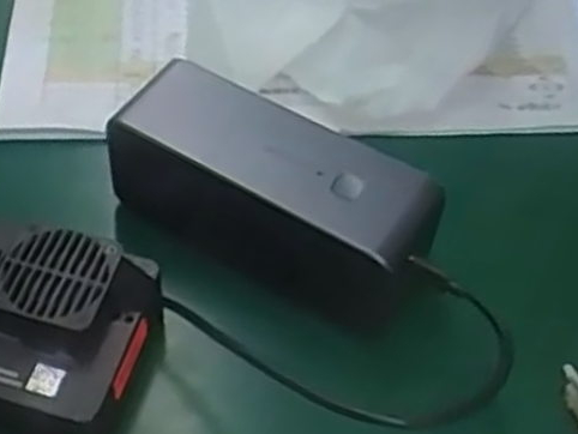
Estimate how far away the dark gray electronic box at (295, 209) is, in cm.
37.3
